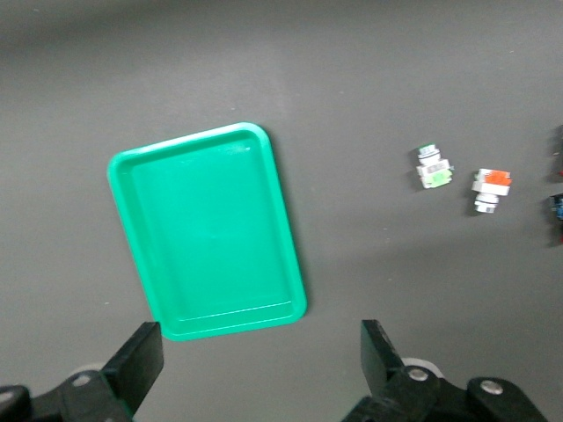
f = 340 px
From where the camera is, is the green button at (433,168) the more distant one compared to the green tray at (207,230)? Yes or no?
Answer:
no
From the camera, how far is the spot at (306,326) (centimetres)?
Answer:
Around 59.1 cm.
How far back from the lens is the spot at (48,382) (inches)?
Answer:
26.1 in or so.
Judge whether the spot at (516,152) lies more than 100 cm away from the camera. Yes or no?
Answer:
no
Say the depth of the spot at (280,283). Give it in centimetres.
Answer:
That's 57.8 cm.
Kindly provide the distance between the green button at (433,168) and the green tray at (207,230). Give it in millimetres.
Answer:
About 366 mm.
